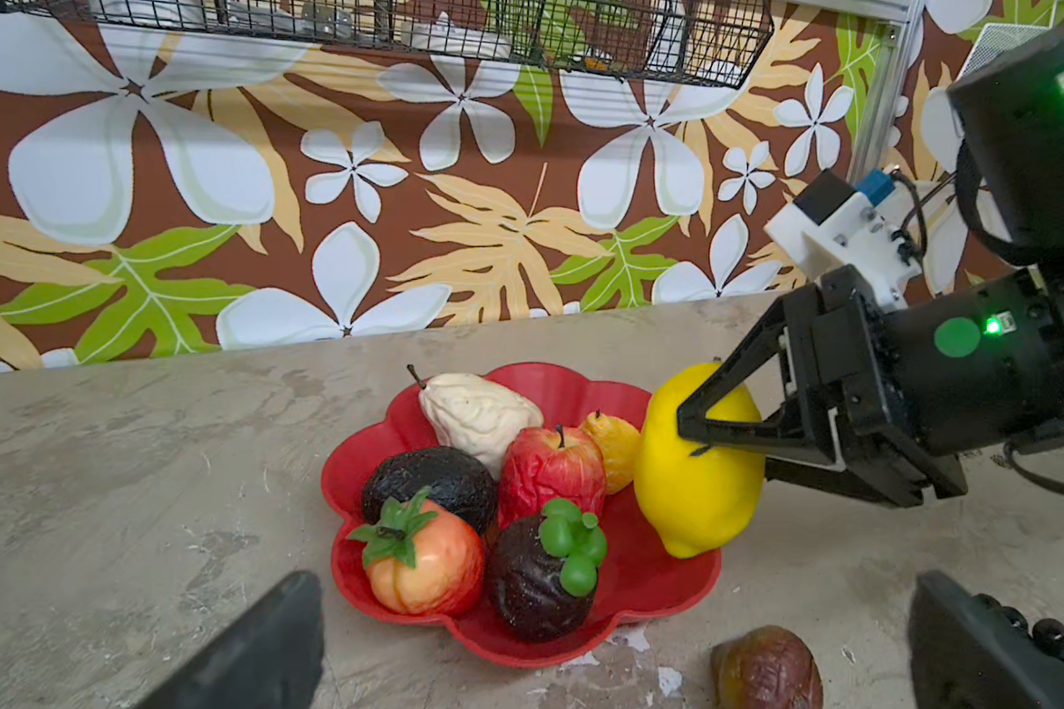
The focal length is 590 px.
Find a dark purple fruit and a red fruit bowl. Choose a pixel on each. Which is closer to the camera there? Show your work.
Dark purple fruit: at (540, 611), depth: about 30.3 cm
Red fruit bowl: at (651, 585), depth: about 35.2 cm
Depths: 30.3 < 35.2
Answer: dark purple fruit
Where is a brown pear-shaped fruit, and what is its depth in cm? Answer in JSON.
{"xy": [769, 691], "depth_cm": 28.0}
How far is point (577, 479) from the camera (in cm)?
36.2
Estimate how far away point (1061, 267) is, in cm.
20.5
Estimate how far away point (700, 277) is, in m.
0.850
